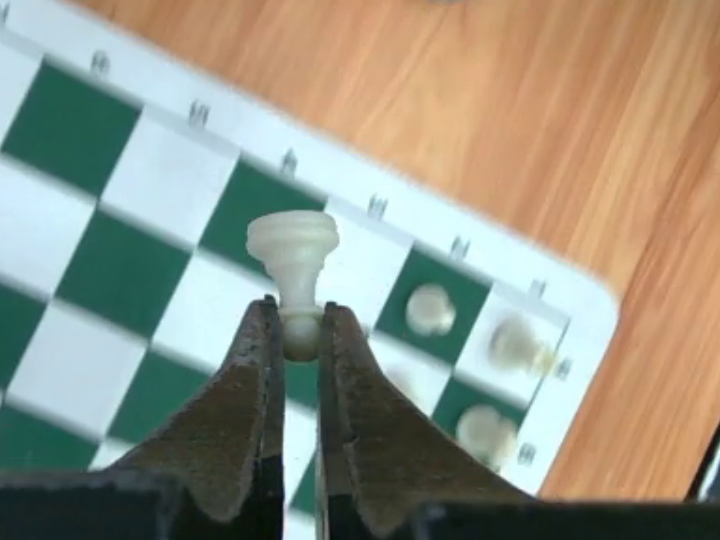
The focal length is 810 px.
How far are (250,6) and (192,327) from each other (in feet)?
0.381

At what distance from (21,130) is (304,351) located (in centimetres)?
19.1

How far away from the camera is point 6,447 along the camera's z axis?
0.277 m

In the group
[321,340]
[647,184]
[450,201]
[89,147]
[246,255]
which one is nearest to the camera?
[321,340]

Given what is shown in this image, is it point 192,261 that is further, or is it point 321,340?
point 192,261

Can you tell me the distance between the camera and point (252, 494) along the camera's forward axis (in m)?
0.070

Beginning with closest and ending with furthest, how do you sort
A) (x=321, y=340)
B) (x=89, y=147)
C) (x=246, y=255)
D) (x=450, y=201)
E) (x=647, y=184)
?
(x=321, y=340) → (x=89, y=147) → (x=246, y=255) → (x=450, y=201) → (x=647, y=184)

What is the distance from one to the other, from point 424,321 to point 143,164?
119 mm

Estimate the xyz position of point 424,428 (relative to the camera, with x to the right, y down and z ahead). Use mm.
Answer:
(7, 17, 92)

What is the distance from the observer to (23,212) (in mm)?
268

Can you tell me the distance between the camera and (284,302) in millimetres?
137

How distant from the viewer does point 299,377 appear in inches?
4.19

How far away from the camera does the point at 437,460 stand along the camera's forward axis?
0.082 metres

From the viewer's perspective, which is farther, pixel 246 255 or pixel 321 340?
pixel 246 255

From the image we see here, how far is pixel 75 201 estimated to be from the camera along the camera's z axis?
0.273 metres

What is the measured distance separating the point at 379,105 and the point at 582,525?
0.904ft

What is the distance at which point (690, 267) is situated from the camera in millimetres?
348

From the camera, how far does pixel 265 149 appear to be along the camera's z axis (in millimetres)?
289

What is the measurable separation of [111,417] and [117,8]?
5.62 inches

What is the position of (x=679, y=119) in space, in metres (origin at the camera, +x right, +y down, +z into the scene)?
(0.131, -0.062, 0.337)

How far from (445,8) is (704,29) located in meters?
0.114

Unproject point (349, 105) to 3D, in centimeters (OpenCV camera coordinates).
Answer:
(-0.4, -6.1, 29.7)

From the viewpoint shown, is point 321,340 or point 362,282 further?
point 362,282
